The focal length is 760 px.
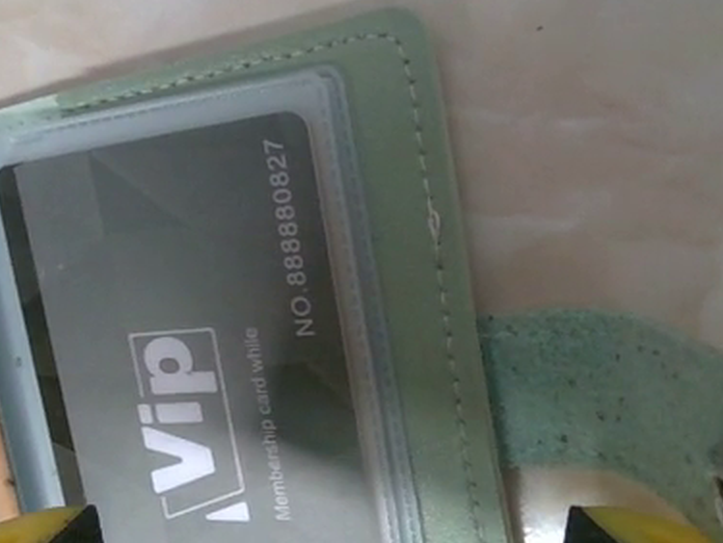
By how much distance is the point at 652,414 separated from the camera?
0.094 meters

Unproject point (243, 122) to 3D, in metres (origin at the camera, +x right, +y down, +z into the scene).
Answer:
(-0.017, -0.021, 0.108)

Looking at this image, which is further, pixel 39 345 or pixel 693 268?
pixel 39 345

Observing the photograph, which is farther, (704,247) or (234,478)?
(234,478)

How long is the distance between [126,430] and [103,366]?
0.035 feet

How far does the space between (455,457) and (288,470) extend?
25mm

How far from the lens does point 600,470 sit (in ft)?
0.331

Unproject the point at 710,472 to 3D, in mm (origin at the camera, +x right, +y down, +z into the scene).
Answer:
(38, 22, 85)

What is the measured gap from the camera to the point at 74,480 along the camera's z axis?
124 mm

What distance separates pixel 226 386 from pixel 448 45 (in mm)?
57

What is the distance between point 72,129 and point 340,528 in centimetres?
7.4

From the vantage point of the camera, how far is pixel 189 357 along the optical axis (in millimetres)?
112

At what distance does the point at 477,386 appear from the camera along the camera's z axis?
104mm

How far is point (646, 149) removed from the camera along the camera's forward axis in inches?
3.63

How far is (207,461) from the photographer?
115 mm

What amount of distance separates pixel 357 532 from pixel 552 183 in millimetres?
57

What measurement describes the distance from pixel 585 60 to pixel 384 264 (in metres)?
0.036

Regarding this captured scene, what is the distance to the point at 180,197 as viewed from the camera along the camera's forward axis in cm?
11.1

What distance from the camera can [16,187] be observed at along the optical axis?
0.120 m

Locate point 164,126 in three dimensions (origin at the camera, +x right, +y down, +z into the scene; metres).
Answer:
(-0.029, -0.022, 0.112)
